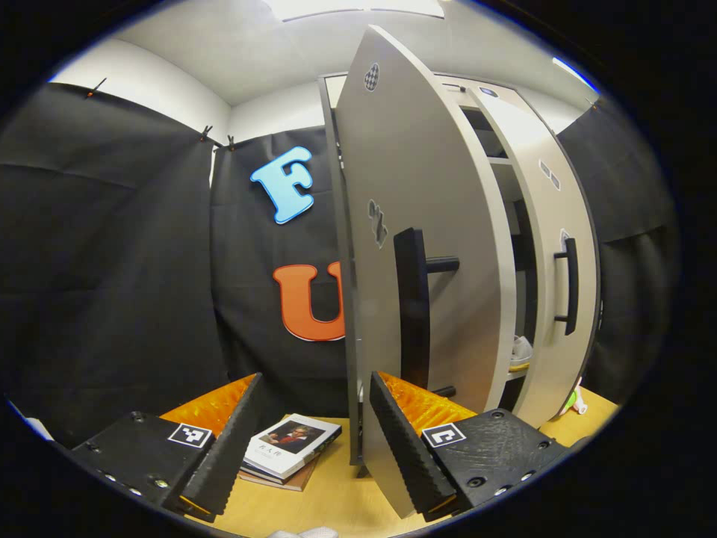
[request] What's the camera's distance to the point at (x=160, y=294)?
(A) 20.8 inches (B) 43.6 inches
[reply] A
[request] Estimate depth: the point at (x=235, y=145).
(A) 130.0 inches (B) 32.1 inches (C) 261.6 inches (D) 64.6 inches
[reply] B
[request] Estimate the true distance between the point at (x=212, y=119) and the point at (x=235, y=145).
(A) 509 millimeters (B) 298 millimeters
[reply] A
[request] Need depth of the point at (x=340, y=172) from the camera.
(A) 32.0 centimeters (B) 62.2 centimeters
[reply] A
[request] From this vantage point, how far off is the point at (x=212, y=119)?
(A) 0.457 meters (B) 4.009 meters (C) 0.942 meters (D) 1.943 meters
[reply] C
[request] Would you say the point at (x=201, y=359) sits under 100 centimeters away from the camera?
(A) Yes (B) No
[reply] A
